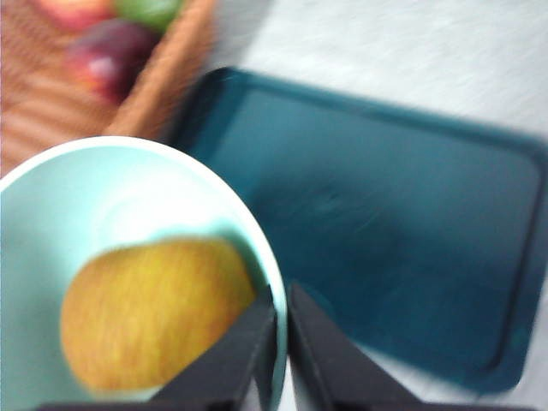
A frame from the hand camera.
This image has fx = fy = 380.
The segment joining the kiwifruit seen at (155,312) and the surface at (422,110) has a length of 9.0 in.
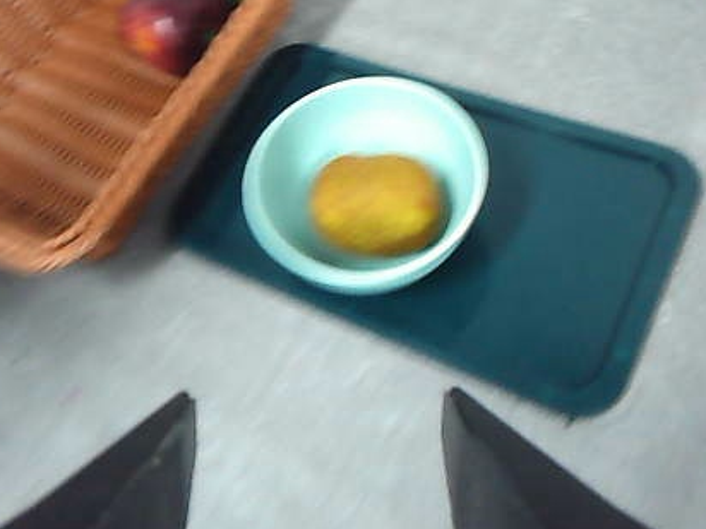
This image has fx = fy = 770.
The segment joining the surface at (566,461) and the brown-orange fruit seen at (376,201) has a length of 6.1 in.
